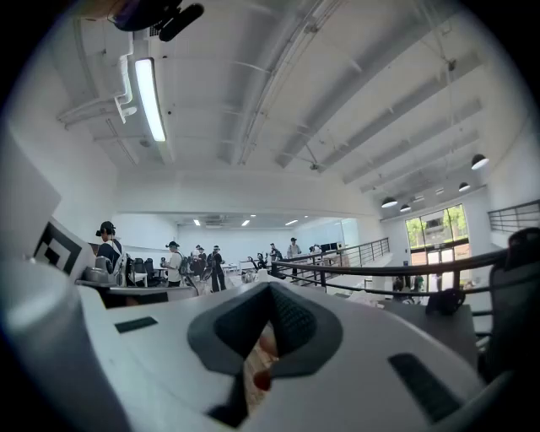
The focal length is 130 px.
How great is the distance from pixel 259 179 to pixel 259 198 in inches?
21.00

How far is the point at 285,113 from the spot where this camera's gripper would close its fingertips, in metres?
2.766

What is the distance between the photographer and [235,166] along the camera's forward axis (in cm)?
290.4

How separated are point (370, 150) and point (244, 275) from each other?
4.752m

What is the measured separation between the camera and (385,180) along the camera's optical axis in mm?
4071

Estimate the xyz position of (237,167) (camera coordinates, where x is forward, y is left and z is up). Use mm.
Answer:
(2912, 819, 1224)

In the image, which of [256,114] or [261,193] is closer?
[256,114]

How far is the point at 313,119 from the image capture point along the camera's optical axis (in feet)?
7.040

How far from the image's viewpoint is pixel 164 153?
1904 mm

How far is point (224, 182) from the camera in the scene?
2.707 metres

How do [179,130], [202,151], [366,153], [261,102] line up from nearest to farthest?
[261,102]
[179,130]
[202,151]
[366,153]

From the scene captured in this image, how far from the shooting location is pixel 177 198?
7.285ft

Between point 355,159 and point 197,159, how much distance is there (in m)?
4.582

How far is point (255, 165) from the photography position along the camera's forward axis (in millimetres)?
3125

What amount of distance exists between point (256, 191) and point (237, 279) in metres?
1.981

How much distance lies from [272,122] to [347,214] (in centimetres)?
409.1

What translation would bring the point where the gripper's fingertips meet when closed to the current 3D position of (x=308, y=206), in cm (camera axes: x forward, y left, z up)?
(349.1, -108.3, 38.9)

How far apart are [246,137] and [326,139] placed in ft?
6.692

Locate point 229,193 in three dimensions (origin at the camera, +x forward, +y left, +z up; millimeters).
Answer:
(2699, 911, 534)

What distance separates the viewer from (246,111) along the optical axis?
1631 mm

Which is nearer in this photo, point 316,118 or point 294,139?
point 316,118

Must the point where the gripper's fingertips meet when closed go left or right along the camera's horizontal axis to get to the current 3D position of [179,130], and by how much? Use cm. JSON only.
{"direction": "left", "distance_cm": 173.9}

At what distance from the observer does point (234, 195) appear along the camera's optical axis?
107.78 inches

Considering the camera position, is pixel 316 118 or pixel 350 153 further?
pixel 350 153

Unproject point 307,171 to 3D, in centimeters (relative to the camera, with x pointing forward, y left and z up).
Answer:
(389.6, -117.2, 149.5)

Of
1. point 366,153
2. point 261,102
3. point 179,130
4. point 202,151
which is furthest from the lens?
point 366,153
